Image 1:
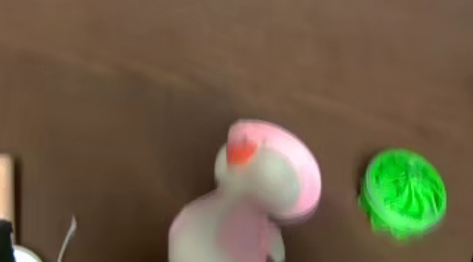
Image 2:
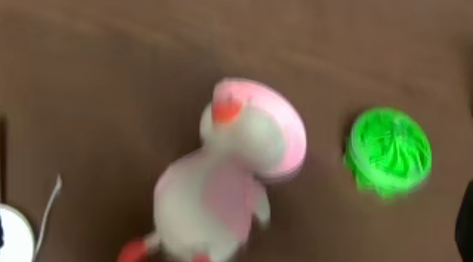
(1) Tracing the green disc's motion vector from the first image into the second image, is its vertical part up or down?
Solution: up
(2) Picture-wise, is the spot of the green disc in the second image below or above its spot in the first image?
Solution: above
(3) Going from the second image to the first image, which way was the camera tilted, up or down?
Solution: up
